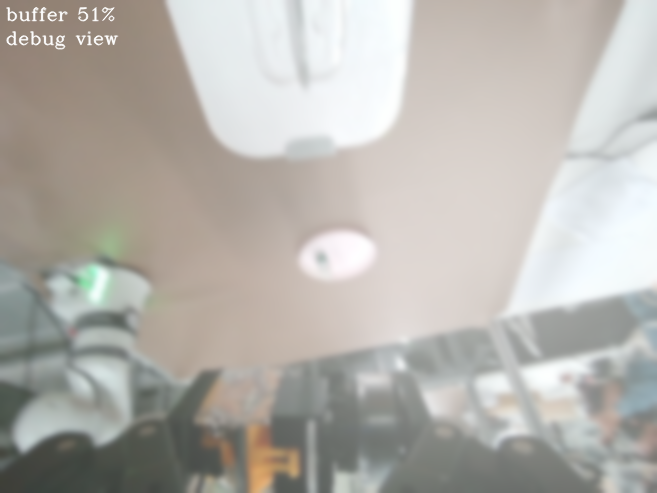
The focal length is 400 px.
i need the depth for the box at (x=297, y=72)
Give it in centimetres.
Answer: 43.3
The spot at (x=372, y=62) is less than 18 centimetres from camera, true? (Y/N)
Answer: N
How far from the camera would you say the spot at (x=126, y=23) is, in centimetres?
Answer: 51.0
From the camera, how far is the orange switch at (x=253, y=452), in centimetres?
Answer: 11.8
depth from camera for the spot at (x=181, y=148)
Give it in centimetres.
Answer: 66.9
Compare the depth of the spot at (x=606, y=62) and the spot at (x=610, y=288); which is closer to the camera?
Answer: spot at (x=606, y=62)
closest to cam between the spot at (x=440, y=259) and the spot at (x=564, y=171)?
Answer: spot at (x=564, y=171)
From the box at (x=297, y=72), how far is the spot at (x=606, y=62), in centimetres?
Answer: 54.5
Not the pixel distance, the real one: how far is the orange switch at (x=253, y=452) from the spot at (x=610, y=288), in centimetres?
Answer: 153.4
